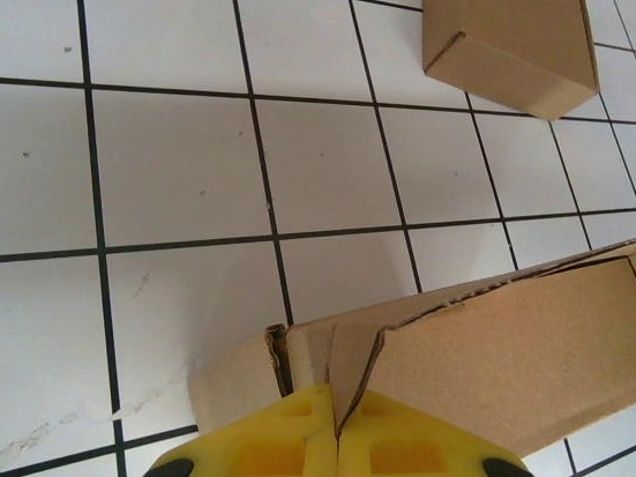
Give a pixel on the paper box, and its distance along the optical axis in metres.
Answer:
[513, 351], 0.130 metres

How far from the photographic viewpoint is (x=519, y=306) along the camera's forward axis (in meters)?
0.134

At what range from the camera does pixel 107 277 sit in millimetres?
244

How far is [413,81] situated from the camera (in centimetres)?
37.8

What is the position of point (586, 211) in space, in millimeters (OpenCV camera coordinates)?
(254, -25, 424)

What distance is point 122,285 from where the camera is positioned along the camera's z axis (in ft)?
0.805

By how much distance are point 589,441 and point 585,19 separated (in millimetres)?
371

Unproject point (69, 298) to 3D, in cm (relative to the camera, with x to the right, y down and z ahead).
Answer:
(-12.7, 3.1, 23.3)

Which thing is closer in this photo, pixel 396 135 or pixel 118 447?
pixel 118 447

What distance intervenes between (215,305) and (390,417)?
19.9cm

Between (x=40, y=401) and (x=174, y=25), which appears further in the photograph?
(x=174, y=25)

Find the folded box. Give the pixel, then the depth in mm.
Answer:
(508,28), 368 mm

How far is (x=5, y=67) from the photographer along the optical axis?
0.831 ft

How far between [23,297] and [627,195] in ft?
1.713

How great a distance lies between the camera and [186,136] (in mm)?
284

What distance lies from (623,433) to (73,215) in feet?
1.415

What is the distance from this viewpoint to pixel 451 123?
0.383 m

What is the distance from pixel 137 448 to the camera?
0.226 metres

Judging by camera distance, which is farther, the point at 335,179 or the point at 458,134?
the point at 458,134
